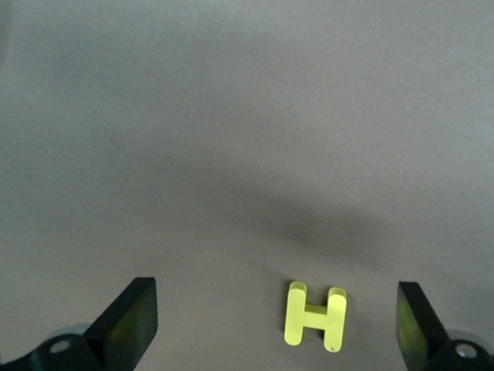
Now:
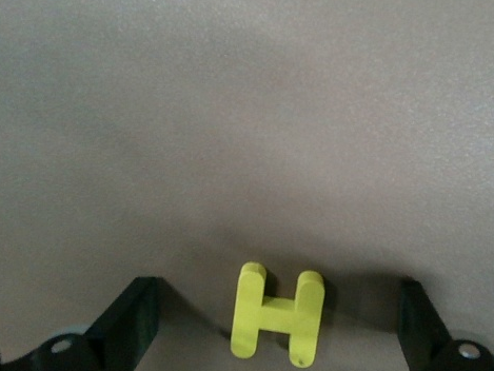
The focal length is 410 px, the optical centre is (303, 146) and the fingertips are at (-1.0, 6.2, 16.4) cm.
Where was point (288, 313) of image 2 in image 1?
[323, 316]
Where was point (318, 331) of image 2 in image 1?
[343, 327]
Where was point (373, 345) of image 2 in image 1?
[383, 337]
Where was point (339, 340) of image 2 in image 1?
[359, 333]
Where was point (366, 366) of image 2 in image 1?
[379, 352]
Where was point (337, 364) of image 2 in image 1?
[358, 350]
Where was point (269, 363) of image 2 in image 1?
[310, 348]
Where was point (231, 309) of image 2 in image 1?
[283, 311]
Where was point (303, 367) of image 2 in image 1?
[334, 352]
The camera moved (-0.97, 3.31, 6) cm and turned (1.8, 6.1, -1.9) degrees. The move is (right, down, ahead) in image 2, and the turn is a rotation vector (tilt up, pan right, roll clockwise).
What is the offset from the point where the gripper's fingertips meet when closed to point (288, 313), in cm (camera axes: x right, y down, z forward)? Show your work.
In image 1: (323, 316)
Lens distortion: small, but there's too little parallax to triangulate reliably
Depth by eye ~ 13.3 cm
Right of the camera = (x - centre x) * depth / focal length = (288 - 303) * 13.3 / 410 = -0.5 cm
Down from the camera = (y - centre y) * depth / focal length = (313 - 146) * 13.3 / 410 = 5.4 cm
From the fingertips = (right, down, depth) - fingertips = (-0.5, 5.4, 13.3) - (-1.0, 6.2, 16.4) = (0.5, -0.8, -3.1) cm
Between the fingers? maybe
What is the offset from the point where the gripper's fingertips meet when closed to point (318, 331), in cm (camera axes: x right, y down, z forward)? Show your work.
In image 1: (343, 327)
Lens distortion: small
Without the rotation = (343, 327) rotated by (-1.8, -6.1, 1.9) degrees = (293, 342)
Disparity in x = 293 - 318 = -25 px
Pixels from centre = 293 - 303 = -10 px
Depth = (focal length * move right - pixels from centre * move ahead) / disparity = (410 * (-0.97) - (-10) * 6) / (-25) = (-397.7 - (-60)) / (-25) = -337.7 / (-25) = 13.5 cm
Right of the camera = (x - centre x) * depth / focal length = (318 - 303) * 13.5 / 410 = 0.5 cm
Down from the camera = (y - centre y) * depth / focal length = (331 - 146) * 13.5 / 410 = 6.1 cm
From the fingertips = (right, down, depth) - fingertips = (0.5, 6.1, 13.5) - (-1.0, 6.2, 16.4) = (1.5, -0.1, -2.9) cm
Between the fingers? maybe
